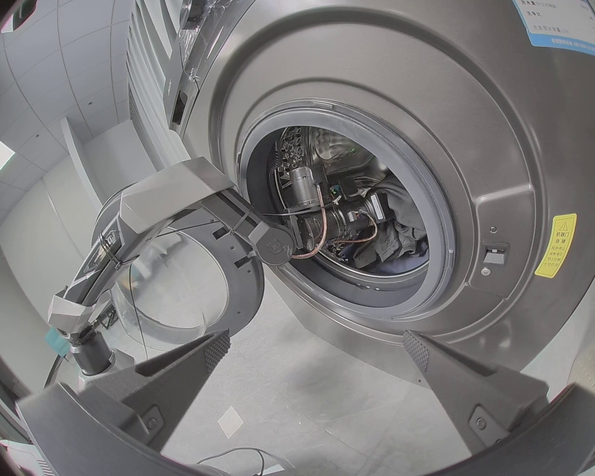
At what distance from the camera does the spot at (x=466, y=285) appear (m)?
0.131 meters

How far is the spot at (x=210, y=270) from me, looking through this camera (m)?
0.389 meters

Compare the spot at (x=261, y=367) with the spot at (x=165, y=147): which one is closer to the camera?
The spot at (x=261, y=367)

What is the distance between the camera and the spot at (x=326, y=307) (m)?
0.386 meters

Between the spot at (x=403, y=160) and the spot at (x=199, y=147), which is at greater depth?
The spot at (x=199, y=147)

